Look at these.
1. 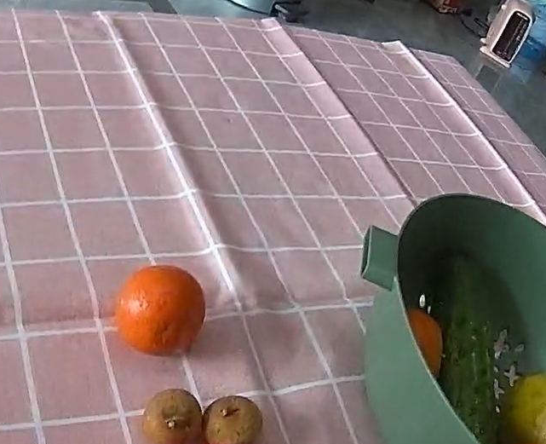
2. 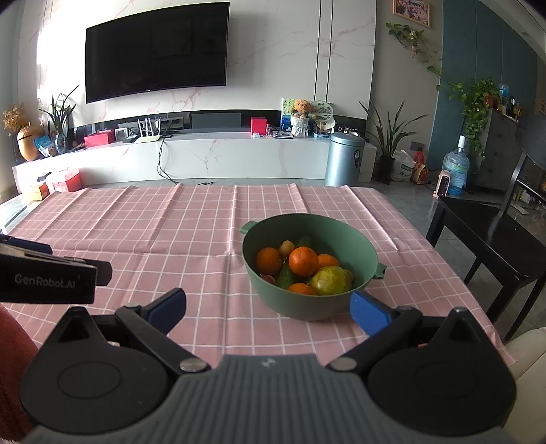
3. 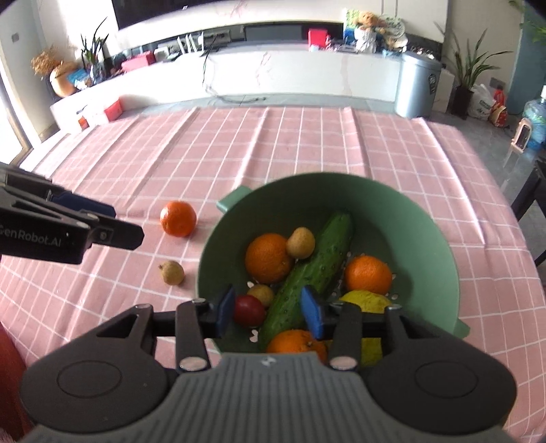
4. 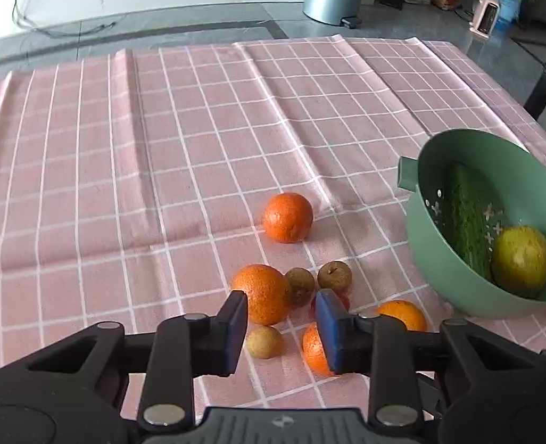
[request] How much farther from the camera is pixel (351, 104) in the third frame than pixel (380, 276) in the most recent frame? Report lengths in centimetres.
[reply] 103.6
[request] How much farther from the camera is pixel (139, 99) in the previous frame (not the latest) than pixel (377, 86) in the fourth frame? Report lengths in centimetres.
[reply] 107.2
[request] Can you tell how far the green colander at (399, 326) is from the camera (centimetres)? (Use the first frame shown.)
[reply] 26.9
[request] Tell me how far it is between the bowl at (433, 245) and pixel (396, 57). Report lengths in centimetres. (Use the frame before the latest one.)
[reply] 166.7
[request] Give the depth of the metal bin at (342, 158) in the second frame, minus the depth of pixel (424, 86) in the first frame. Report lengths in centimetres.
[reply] 97.3
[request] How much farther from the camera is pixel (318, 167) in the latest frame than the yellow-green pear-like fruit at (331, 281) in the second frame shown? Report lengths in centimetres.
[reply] 7.5
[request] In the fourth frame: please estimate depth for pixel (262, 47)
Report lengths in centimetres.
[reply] 55.1
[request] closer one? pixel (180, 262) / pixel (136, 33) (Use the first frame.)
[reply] pixel (180, 262)
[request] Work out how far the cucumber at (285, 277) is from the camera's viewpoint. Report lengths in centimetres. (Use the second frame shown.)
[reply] 36.4
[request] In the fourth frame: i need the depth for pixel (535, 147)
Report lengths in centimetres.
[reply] 50.0
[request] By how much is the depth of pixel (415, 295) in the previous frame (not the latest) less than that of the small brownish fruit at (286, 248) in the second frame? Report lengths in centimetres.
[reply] 19.0
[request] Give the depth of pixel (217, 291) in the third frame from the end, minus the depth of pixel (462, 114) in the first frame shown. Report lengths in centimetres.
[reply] -25.6
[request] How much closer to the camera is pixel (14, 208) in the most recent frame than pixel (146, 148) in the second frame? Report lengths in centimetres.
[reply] 134.8
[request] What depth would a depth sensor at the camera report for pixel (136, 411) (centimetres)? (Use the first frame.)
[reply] 27.5
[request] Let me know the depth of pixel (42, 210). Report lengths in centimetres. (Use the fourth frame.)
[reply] 32.9
